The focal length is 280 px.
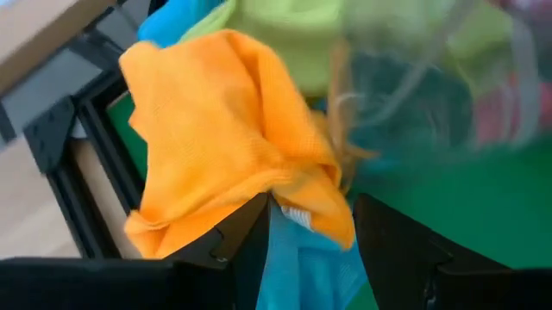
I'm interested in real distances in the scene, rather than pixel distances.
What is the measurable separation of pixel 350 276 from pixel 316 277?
0.082 feet

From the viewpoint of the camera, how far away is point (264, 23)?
0.18 metres

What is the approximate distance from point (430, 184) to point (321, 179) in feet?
0.39

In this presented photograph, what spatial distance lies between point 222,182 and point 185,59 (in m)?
0.08

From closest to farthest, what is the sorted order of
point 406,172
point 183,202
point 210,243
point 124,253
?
point 210,243
point 183,202
point 406,172
point 124,253

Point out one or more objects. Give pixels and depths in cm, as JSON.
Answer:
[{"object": "orange towel", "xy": [216, 129], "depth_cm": 14.9}, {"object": "blue towel", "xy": [297, 259], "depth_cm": 19.3}]

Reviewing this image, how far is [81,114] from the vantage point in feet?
0.90

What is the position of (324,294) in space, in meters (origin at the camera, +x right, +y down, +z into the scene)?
(0.032, 0.096, 0.194)

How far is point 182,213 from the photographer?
0.18m

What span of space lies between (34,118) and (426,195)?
0.38m

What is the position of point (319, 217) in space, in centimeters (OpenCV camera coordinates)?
(2.6, 3.8, 18.0)

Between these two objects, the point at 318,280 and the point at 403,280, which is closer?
the point at 403,280

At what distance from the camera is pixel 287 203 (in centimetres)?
18.5

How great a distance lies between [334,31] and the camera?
0.17m

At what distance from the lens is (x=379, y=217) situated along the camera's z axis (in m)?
0.08

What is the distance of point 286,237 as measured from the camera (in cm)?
19.0

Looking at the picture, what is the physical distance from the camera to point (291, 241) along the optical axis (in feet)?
0.63

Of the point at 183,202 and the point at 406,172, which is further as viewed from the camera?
the point at 406,172
